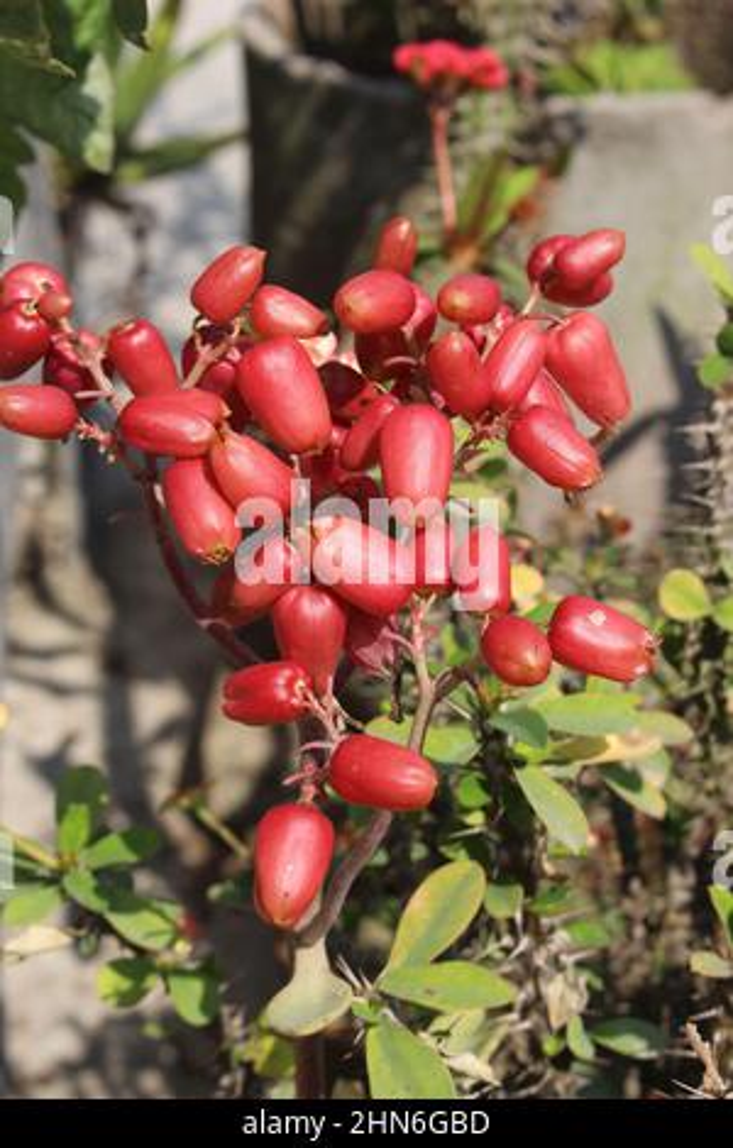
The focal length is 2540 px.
Q: What is the distance between the camera and the green leaf at (x=448, y=985)? Use centimetres.
A: 43.7 cm.
Q: what length is the ripe red fruit at (x=291, y=861)
Use centimetres.
A: 1.9 cm.
Q: What would you say the width of the green leaf at (x=448, y=985) is? Use centimetres.
A: 0.9 cm.
Q: Let me know the depth of the ripe red fruit at (x=291, y=861). Use centimetres.
A: 40.1 cm.
